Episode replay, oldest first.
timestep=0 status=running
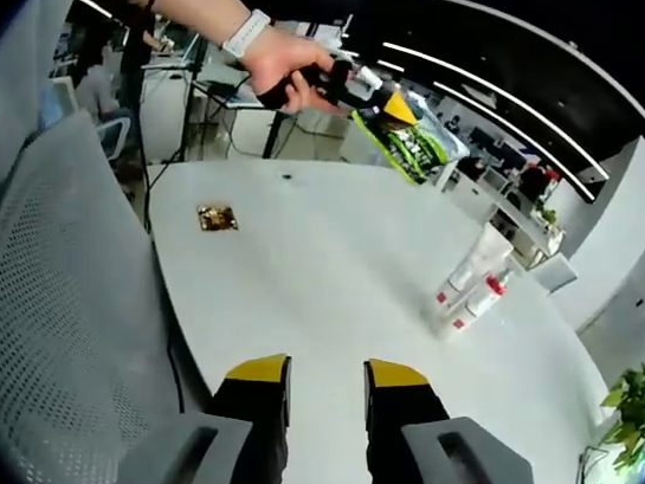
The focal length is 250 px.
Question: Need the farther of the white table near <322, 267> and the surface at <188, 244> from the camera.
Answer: the white table near <322, 267>

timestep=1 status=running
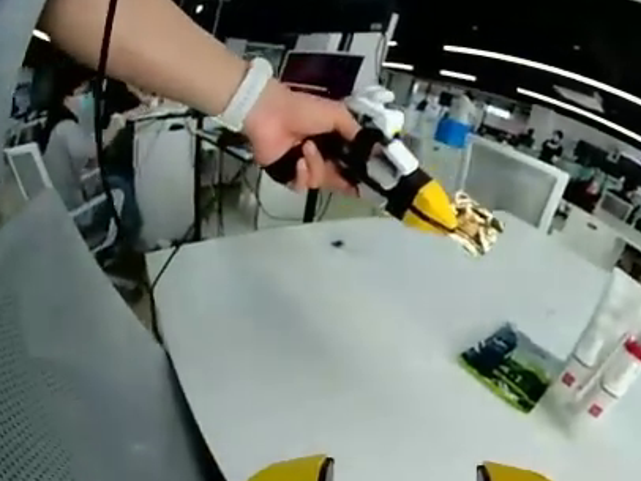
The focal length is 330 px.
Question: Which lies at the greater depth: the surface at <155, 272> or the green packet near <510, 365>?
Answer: the surface at <155, 272>

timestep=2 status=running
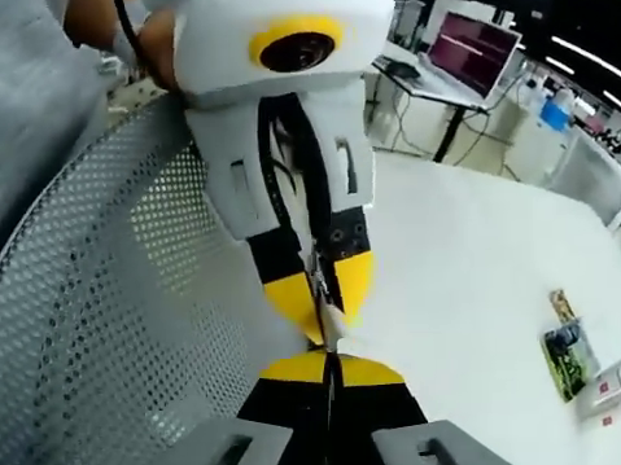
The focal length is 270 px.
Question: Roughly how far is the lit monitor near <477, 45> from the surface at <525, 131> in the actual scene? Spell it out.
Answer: two hundred forty centimetres

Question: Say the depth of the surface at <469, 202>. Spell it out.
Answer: forty-five centimetres

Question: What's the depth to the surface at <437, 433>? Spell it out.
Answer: five centimetres

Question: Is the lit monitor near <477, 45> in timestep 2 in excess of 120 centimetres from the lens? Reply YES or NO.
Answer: NO

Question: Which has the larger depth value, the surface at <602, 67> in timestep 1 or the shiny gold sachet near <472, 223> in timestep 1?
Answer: the surface at <602, 67> in timestep 1

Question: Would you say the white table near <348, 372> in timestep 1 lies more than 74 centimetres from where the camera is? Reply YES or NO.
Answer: NO

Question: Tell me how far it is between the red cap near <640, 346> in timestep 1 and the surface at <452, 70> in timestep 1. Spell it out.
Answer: five hundred seventy centimetres

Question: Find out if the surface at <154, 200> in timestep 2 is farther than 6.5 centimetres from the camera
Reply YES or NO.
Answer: YES

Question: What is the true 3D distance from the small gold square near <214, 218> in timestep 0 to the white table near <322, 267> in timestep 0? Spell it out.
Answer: twenty centimetres

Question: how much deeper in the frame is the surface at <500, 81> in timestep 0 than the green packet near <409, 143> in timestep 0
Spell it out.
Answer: two hundred sixty-three centimetres

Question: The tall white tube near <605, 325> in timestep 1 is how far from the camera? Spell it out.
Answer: twenty-six centimetres

